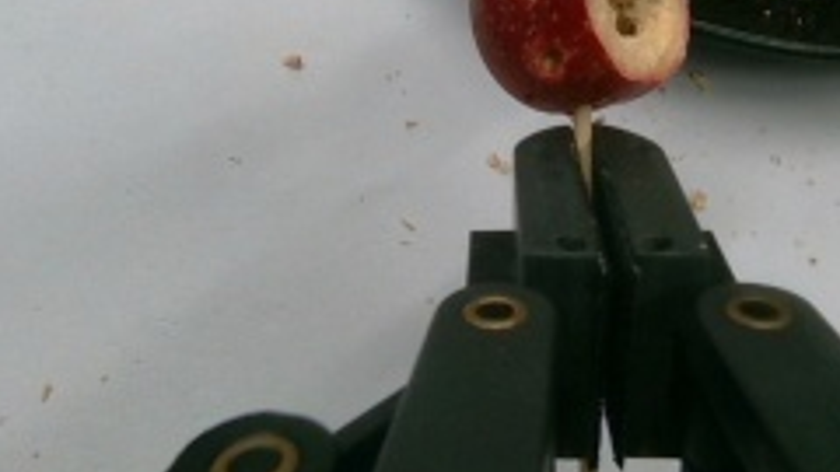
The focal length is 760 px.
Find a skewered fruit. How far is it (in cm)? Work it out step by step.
Position in the image: (579, 1)
Endpoints: (474, 1), (687, 1)
Size in pixels = 687 - 474 = 213 px
Real size ~ 2.4 cm
Distance = focal length * real size / size in pixels = 760 * 2.4 / 213 = 8.6 cm
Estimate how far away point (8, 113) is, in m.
0.161
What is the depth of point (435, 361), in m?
0.065
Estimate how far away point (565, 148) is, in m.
0.099
